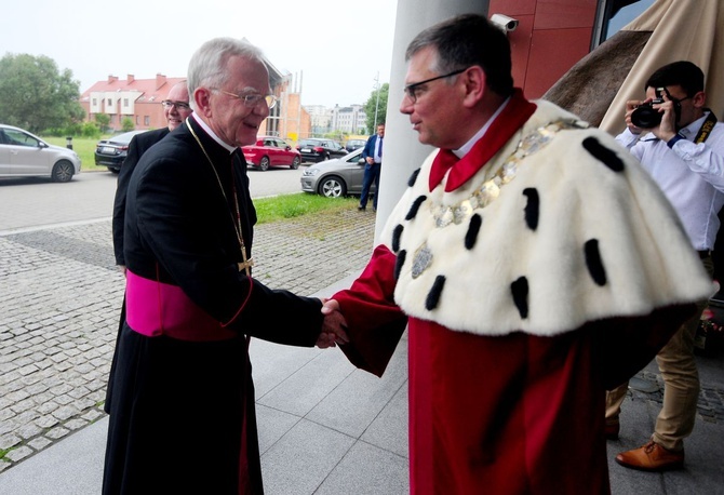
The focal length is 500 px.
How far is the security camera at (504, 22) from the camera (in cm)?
616.0
